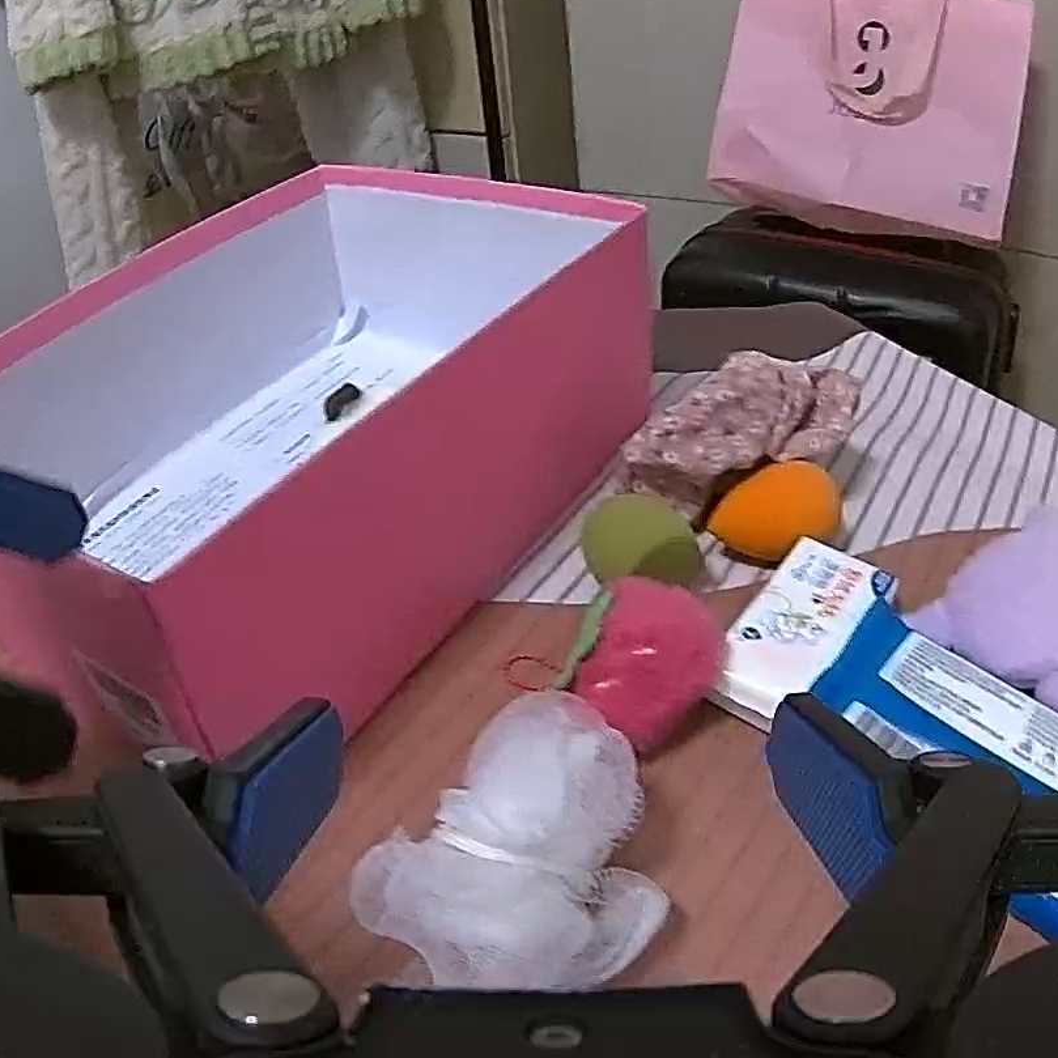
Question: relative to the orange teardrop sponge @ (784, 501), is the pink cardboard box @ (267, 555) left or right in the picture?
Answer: left

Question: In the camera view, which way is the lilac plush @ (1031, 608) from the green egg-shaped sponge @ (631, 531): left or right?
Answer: right

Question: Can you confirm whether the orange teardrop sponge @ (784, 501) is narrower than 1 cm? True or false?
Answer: false

